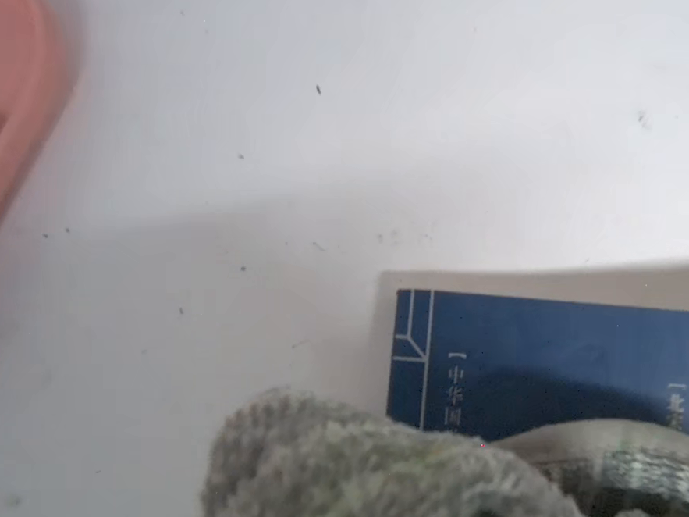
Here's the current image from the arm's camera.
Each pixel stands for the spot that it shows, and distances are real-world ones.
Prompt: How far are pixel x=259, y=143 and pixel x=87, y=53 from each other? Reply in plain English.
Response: Measured in 3D, the distance from pixel x=259, y=143 to pixel x=87, y=53 is 55 mm.

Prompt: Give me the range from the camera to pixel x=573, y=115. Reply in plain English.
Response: In this image, the depth of pixel x=573, y=115 is roughly 160 mm.

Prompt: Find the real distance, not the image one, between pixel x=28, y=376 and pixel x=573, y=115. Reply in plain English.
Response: From pixel x=28, y=376 to pixel x=573, y=115 it is 169 mm.

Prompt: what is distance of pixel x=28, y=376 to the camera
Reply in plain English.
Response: From where the picture was taken, pixel x=28, y=376 is about 164 mm away.

